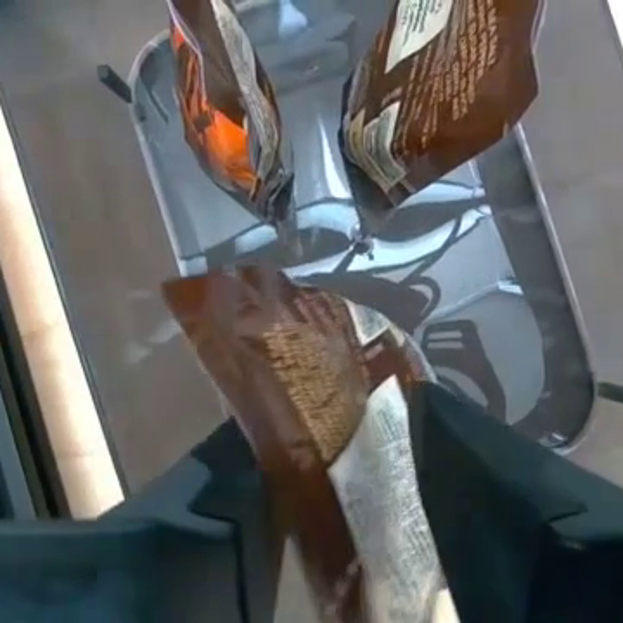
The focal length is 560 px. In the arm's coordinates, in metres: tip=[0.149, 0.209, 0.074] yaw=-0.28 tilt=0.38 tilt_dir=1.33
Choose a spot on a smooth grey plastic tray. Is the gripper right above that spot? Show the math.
Smooth grey plastic tray: pixel (551, 296)
Going straight down, the gripper lands at: (347, 414)
Offset right in the picture ≈ 0.073 m
Offset up in the picture ≈ 0.027 m
Picture right, in the arm's axes = (cos(yaw), sin(yaw)) = (cos(-0.28), sin(-0.28)) = (0.961, -0.276)
Picture up, in the arm's axes = (-sin(yaw), cos(yaw)) = (0.276, 0.961)
Move = offset right · picture right + offset up · picture up = 0.073 · (0.961, -0.276) + 0.027 · (0.276, 0.961) = (0.078, 0.006) m
Target = tip + move = (0.149, 0.209) + (0.078, 0.006) = (0.227, 0.215) m
Length of the move = √(0.078² + 0.006²) = 0.078 m
Lined up (within 0.02 m)? 0.078 ≥ 0.02, so no
